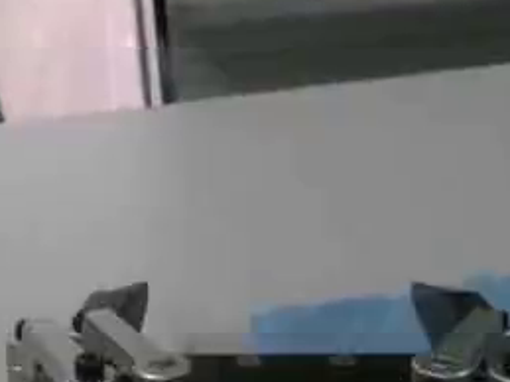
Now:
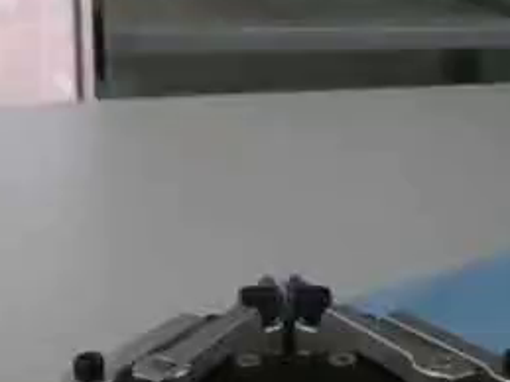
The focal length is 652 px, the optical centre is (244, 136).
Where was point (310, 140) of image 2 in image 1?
[436, 146]
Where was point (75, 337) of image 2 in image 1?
out of view
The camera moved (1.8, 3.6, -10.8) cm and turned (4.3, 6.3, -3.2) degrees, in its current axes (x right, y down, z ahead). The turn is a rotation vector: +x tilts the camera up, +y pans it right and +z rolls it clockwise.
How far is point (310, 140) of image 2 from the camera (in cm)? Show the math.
Same point in image 1: (436, 146)
Lens distortion: small
Corrected for the turn = (436, 146) rotated by (-4.3, -6.3, 3.2) degrees = (359, 203)
Parallax in y = 203 − 140 = 63 px
Pixels from centre = 203 − 136 = 67 px
Depth = (focal length × move down − pixels from centre × move ahead) ÷ parallax = (652 × 3.6 − 67 × (-10.8)) ÷ 63 = (2347.2 − (-723.6)) ÷ 63 = 3070.8 ÷ 63 = 48.7 cm
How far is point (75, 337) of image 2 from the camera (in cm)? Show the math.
Same point in image 1: out of view, so can't triangulate
Depth by eye ≈ 26.6 cm
